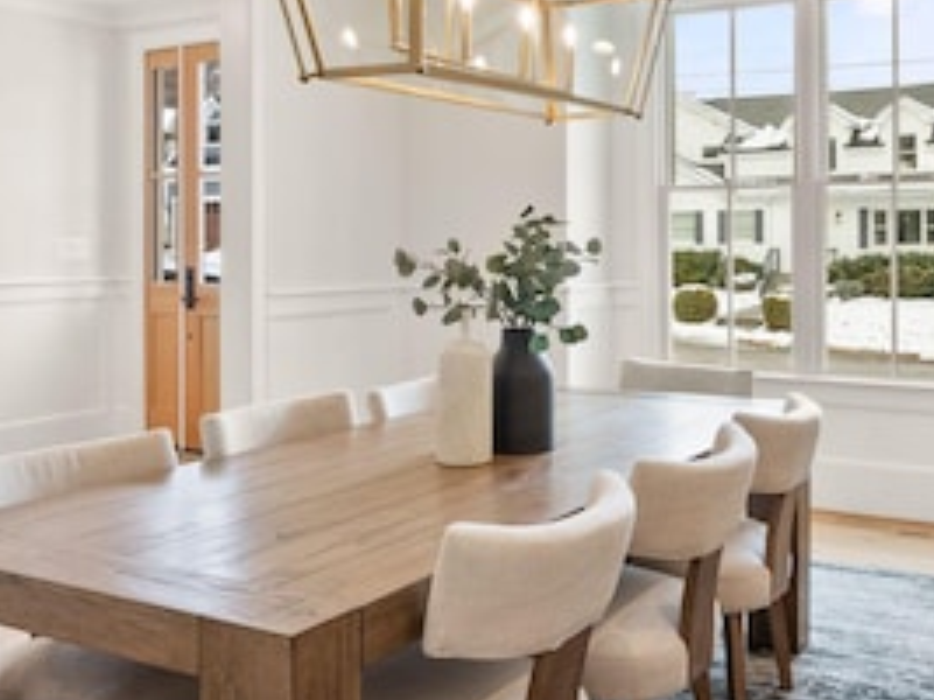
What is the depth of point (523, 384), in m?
2.715
